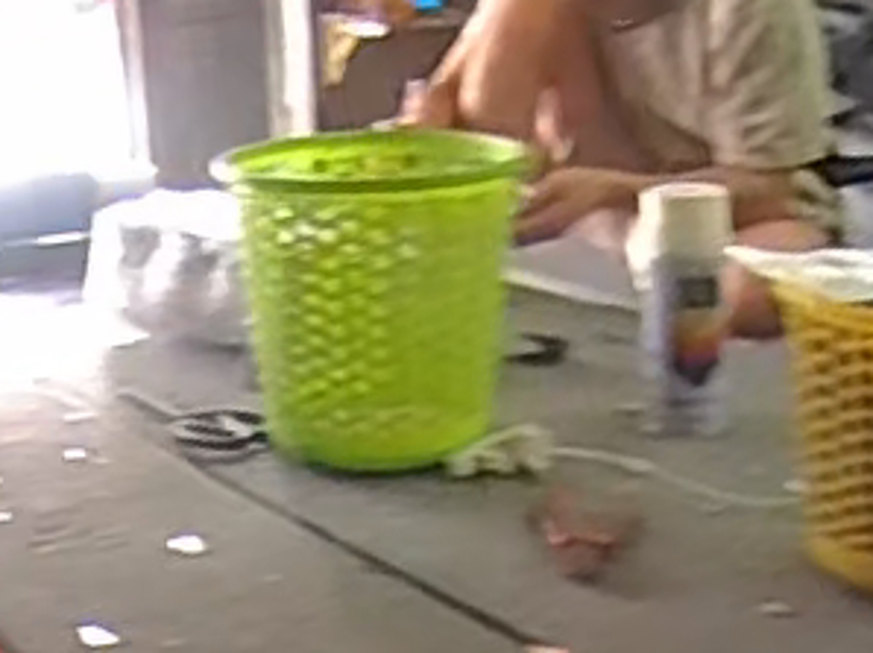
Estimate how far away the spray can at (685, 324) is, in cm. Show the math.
Edges: (683, 181), (670, 436)
Actual size ≈ 20.8 cm
Size in the image = √((683 − 670)² + (436 − 181)²) = 255 px
Focal length ≈ 1680 px
Distance from the camera = focal length × actual size / size in the image = 1680 × 20.8 / 255 = 137.0 cm
